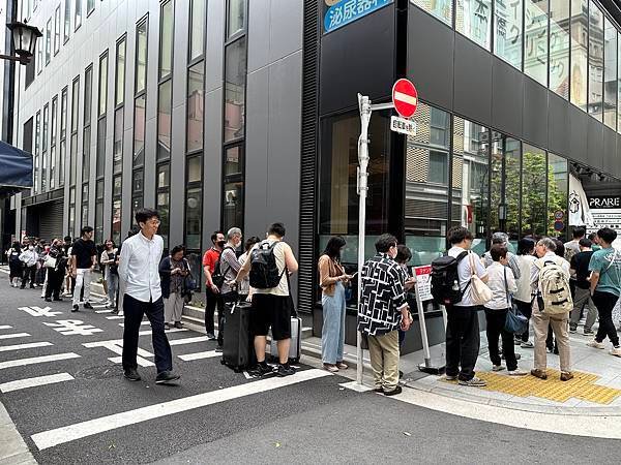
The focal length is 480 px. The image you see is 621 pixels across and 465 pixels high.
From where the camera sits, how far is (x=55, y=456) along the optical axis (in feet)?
12.6

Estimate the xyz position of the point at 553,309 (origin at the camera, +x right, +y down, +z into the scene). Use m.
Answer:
(3.05, 0.97, 6.04)

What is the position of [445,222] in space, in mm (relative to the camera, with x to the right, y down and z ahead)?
(2409, -175, 8578)

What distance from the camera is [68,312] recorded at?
11.6 meters

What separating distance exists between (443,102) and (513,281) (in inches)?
143

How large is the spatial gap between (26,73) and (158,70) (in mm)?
24427

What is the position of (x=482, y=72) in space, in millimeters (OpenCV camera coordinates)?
(3427, -3180, 9562)

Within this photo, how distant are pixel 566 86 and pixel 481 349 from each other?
9250 millimetres

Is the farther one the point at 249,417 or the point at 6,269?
the point at 6,269

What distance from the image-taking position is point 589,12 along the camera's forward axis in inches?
570

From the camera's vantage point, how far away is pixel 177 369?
6.45m

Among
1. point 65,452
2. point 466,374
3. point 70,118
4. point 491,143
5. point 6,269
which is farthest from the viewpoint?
point 6,269

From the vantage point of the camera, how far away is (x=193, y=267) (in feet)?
40.9

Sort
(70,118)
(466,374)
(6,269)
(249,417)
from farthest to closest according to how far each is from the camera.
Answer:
1. (6,269)
2. (70,118)
3. (466,374)
4. (249,417)

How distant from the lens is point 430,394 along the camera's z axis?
5691 millimetres

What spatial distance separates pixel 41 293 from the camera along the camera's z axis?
1603cm

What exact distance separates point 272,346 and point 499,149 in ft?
21.4

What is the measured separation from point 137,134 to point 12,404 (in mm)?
12831

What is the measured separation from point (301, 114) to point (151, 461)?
6.91 m

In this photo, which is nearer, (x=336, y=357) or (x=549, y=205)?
(x=336, y=357)

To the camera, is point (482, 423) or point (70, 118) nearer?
point (482, 423)

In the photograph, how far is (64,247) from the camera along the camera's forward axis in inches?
578

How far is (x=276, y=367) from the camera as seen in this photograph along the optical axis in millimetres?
6367
